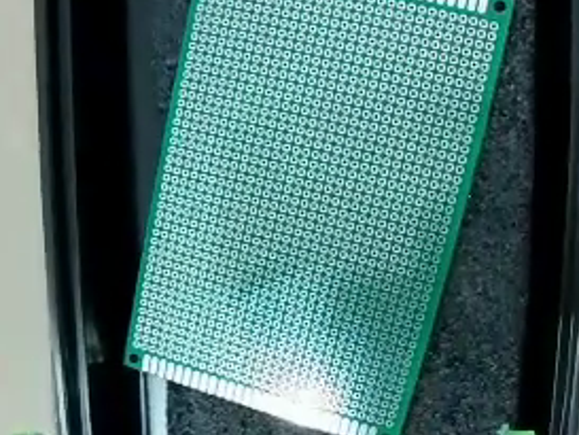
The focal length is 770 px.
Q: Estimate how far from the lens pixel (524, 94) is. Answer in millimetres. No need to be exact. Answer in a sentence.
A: From the viewpoint of this photo, pixel (524, 94) is 180 mm away.
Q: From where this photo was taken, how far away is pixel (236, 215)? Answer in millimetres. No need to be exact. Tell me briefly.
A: Along the camera's viewing axis, pixel (236, 215) is 199 mm out.
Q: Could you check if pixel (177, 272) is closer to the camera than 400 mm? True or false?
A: true
